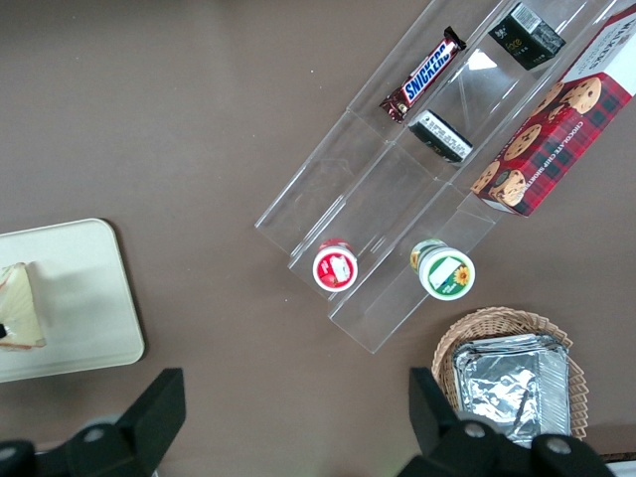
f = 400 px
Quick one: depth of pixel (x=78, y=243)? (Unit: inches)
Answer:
25.4 inches.
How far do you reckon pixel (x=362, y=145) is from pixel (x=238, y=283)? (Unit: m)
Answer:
0.298 meters.
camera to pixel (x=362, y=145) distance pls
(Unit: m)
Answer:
0.604 meters.
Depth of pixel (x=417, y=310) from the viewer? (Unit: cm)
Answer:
65.2 centimeters.
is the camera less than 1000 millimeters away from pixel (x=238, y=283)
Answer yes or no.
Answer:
Yes.
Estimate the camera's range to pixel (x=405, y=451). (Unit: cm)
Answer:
69.5 centimeters.
